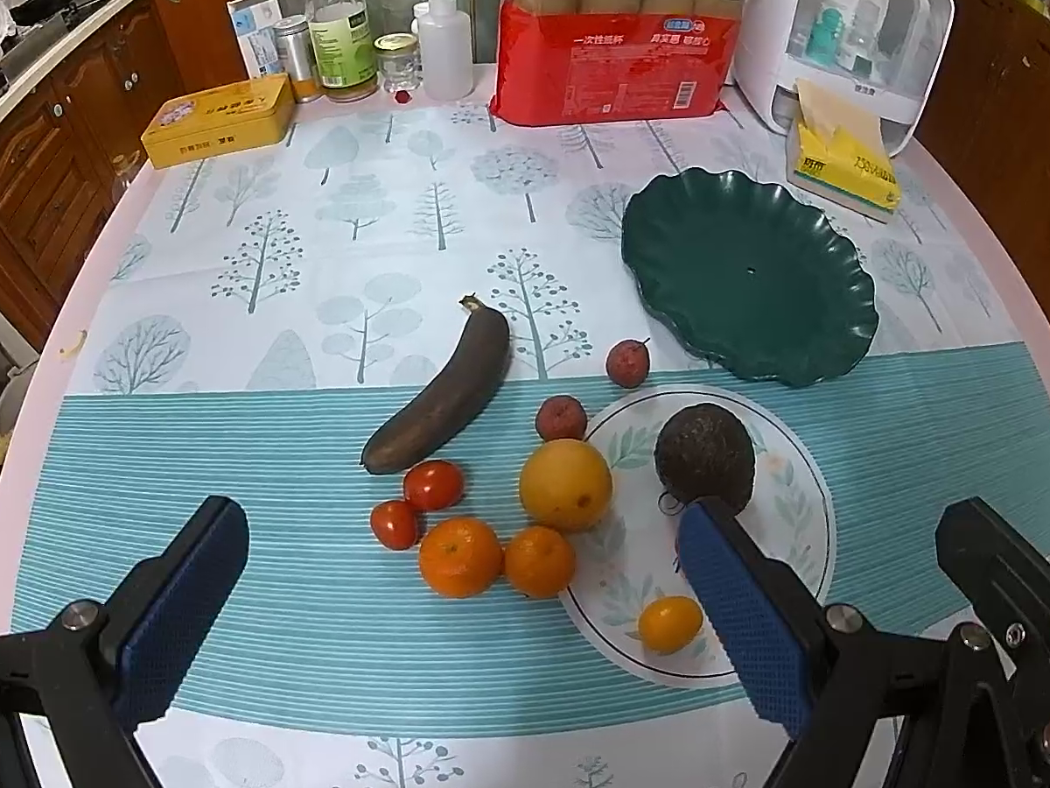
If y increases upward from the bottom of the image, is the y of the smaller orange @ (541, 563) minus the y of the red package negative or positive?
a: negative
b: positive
a
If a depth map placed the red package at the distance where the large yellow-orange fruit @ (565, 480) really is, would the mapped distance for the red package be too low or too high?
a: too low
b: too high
a
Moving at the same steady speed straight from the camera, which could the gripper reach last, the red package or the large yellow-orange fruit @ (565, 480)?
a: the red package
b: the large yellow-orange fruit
a
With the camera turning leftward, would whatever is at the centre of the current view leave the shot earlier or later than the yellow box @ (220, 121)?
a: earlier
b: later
a
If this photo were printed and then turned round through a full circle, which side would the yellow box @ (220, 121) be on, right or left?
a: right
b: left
b
